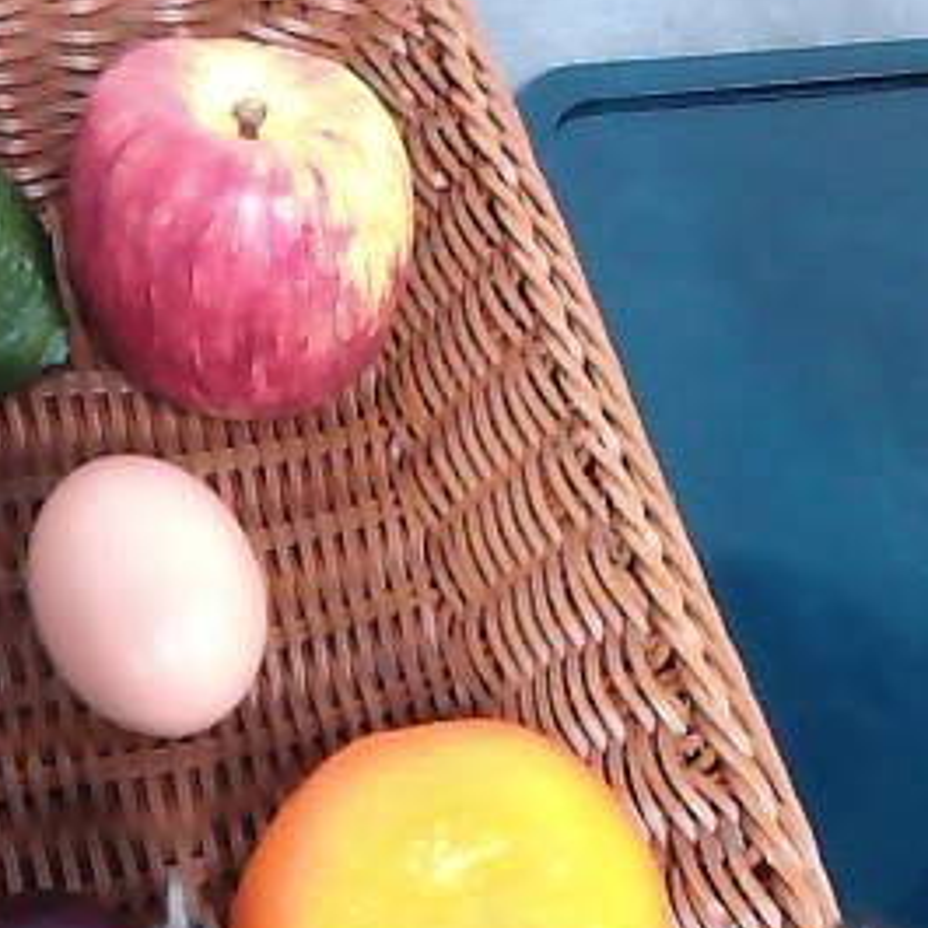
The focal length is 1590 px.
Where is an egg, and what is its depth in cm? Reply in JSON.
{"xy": [145, 579], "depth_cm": 29.5}
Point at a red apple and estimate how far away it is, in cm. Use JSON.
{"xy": [236, 236], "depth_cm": 30.1}
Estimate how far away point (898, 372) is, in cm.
42.9
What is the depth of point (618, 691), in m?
0.32
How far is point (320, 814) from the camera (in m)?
0.27
